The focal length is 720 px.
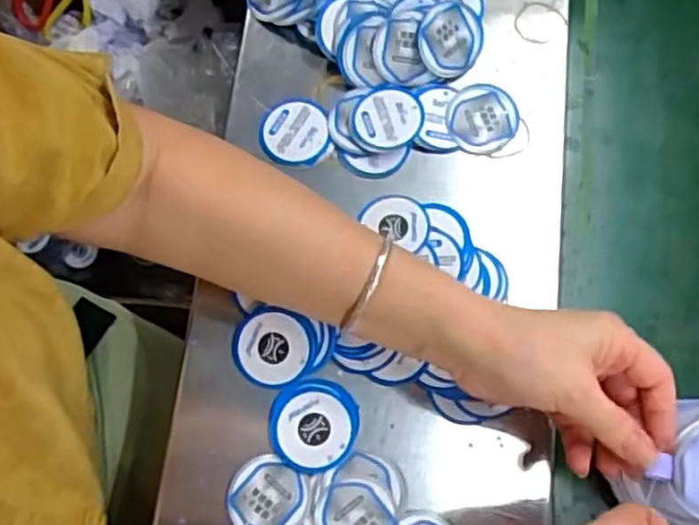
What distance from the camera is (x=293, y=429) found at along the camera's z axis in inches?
16.99

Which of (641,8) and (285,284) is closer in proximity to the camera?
(285,284)

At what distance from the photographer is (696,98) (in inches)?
20.88

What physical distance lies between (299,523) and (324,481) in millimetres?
27

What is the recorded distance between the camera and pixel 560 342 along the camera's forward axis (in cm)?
36.7

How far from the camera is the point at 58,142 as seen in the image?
31.7 cm

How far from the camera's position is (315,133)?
0.490 meters

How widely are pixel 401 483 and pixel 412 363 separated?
7.2cm

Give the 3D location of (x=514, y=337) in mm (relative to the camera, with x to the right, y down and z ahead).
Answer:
(85, 38, 367)

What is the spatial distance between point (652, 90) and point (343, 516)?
1.241 ft

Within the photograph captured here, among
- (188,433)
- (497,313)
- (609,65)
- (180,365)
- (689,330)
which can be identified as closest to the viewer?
(497,313)

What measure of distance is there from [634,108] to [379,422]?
0.989ft

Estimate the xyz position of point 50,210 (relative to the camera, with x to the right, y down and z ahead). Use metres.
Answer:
(-0.140, -0.024, 0.337)

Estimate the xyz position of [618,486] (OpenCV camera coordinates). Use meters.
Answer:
(0.151, 0.125, 0.399)

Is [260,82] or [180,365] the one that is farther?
[180,365]

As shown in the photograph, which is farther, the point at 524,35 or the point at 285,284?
the point at 524,35

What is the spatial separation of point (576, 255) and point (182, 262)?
27.2 cm

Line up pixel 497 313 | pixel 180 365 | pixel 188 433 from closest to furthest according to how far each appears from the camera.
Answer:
pixel 497 313 < pixel 180 365 < pixel 188 433

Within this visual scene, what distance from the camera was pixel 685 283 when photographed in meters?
0.495

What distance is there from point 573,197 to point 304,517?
0.935 ft

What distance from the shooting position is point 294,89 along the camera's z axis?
49.9cm

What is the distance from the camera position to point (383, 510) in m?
0.422

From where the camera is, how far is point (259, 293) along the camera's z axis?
0.414 metres
